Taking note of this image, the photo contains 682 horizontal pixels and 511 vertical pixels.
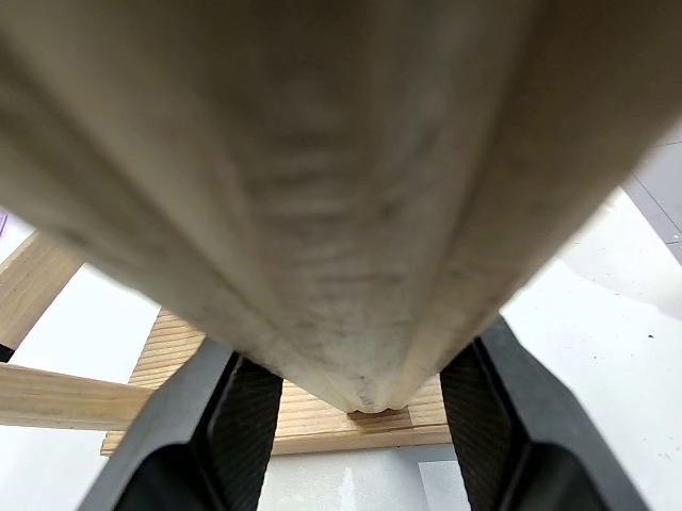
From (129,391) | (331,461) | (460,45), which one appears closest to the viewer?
(460,45)

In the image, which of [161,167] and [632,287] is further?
[632,287]

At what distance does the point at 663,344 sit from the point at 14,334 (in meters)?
0.335

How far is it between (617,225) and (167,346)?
34.3 centimetres

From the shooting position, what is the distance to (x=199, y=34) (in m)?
0.026

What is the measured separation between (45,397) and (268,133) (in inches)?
6.25

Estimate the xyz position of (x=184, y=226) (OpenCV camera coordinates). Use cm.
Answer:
(-2.0, -0.6, 3.8)

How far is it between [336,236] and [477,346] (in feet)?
0.146

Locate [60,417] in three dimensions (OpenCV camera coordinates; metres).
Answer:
(-0.119, 0.058, 0.130)

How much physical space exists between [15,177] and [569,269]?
0.281 meters

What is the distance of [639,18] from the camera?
0.026 meters

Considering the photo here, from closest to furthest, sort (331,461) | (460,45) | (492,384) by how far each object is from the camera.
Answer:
(460,45) < (492,384) < (331,461)

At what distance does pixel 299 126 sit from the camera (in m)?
0.030

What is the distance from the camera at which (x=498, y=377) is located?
0.060 m

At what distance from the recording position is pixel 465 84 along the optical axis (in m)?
0.028

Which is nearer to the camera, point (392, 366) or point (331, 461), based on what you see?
point (392, 366)

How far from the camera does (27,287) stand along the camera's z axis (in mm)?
139

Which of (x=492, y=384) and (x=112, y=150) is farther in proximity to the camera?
(x=492, y=384)

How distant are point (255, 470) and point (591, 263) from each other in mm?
261

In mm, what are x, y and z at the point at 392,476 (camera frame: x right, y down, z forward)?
(23, 111, 180)

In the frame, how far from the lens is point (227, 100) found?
2.9 cm

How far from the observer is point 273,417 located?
0.266 feet

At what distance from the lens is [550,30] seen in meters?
0.026
